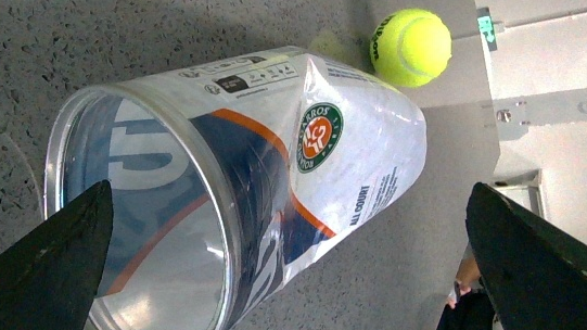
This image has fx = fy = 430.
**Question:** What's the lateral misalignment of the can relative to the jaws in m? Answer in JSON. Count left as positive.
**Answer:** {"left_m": 0.013}

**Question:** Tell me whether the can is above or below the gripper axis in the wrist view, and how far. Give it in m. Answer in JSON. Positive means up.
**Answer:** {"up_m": -0.004}

